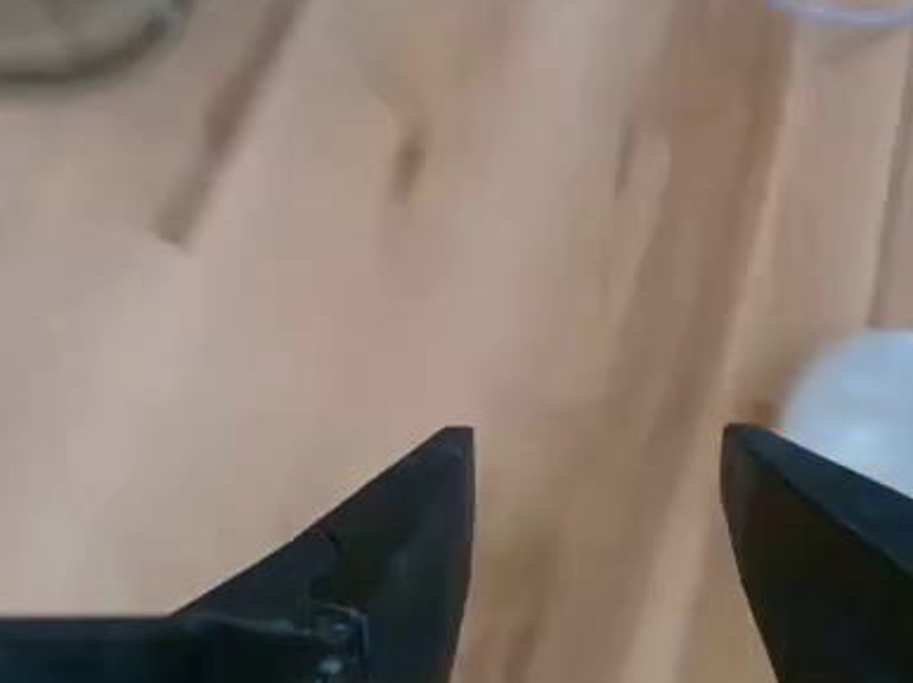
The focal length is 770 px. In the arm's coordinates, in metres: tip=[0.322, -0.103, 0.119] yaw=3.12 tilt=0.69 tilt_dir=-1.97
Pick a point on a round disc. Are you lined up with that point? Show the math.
Round disc: at (50, 15)
Going straight down, the gripper lands at: (432, 512)
Gap right in the image ≈ -0.123 m
Gap up in the image ≈ 0.144 m
Image right, in the arm's axes = (cos(yaw), sin(yaw)) = (cos(3.12), sin(3.12)) = (-1.000, 0.022)
Image up, in the arm's axes = (-sin(yaw), cos(yaw)) = (-0.022, -1.000)
Move = gap right × image right + gap up × image up = -0.123 × (-1.000, 0.022) + 0.144 × (-0.022, -1.000) = (0.120, -0.147) m
New position = tip + move = (0.322, -0.103) + (0.120, -0.147) = (0.442, -0.250) m
Distance to move = √(0.120² + (-0.147)²) = 0.190 m
Lined up (within 0.02 m)? 0.190 ≥ 0.02, so no
